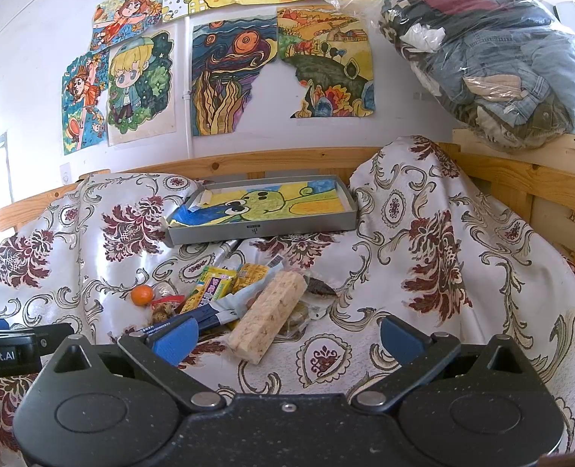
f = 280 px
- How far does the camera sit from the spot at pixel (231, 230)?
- approx. 49.9 cm
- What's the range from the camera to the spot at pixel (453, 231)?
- approx. 34.5 cm
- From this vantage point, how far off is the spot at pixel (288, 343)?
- approx. 30.1 cm
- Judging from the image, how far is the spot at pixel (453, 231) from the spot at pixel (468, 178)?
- approx. 22.9 cm
